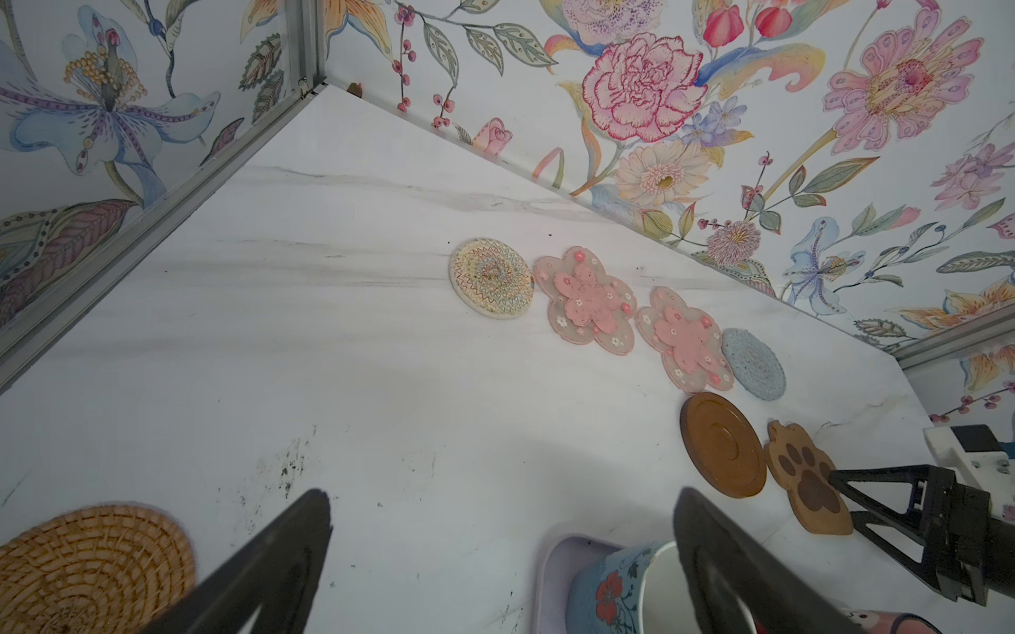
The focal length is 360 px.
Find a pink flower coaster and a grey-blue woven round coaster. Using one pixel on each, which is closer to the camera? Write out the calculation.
Pink flower coaster: pixel (593, 305), depth: about 45.5 cm
Grey-blue woven round coaster: pixel (752, 360), depth: about 51.4 cm
Compare the depths: 45.5 < 51.4
Closer: pink flower coaster
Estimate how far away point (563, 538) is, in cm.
28.4
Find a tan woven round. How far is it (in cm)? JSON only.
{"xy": [97, 569], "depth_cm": 19.5}
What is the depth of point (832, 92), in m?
0.46
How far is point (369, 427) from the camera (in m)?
0.29
